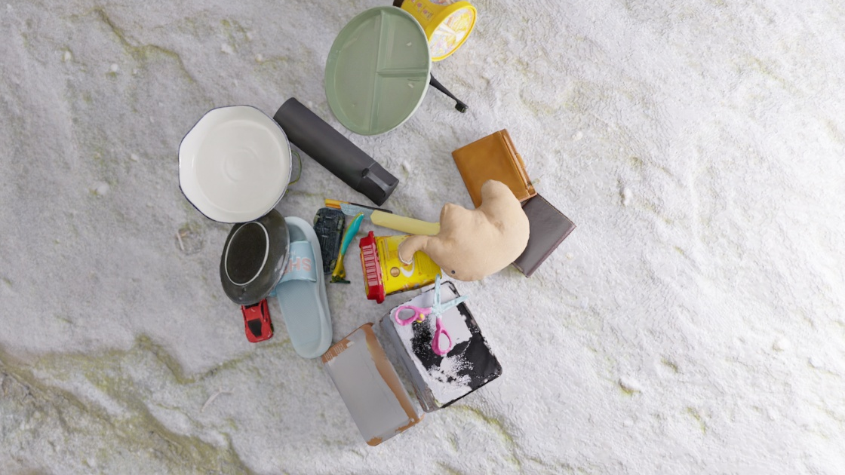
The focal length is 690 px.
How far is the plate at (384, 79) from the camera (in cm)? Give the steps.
Opposite edges: (378, 7), (378, 135)
Real span across the line of sight ~ 22.6 cm
Span in the image = 135 - 7 = 128 px
Depth = focal length * real span / span in the image = 690 * 22.6 / 128 = 121.8 cm
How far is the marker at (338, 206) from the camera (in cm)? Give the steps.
Opposite edges: (324, 202), (391, 212)
Real span across the line of sight ~ 12.1 cm
Span in the image = sqrt((391 - 324)**2 + (212 - 202)**2) = 68 px
Depth = focal length * real span / span in the image = 690 * 12.1 / 68 = 122.8 cm
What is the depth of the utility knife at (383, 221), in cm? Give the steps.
Opposite edges: (339, 208), (439, 230)
Real span across the line of sight ~ 17.9 cm
Span in the image = sqrt((439 - 339)**2 + (230 - 208)**2) = 102 px
Depth = focal length * real span / span in the image = 690 * 17.9 / 102 = 121.1 cm
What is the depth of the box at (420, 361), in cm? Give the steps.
Opposite edges: (342, 399), (477, 323)
Real span across the line of sight ~ 25.1 cm
Span in the image = sqrt((477 - 342)**2 + (399 - 323)**2) = 155 px
Depth = focal length * real span / span in the image = 690 * 25.1 / 155 = 111.7 cm
